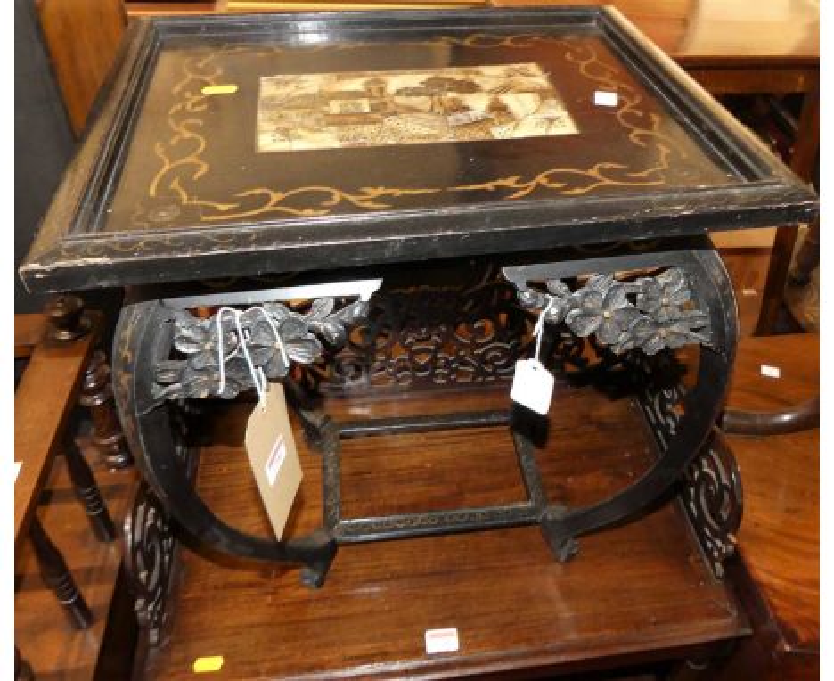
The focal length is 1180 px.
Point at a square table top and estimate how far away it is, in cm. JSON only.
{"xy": [396, 147], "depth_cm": 87.8}
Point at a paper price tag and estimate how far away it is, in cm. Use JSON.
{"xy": [273, 457], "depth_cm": 85.1}
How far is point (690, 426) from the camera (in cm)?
93.4
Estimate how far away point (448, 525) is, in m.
1.059
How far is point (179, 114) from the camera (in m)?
0.920
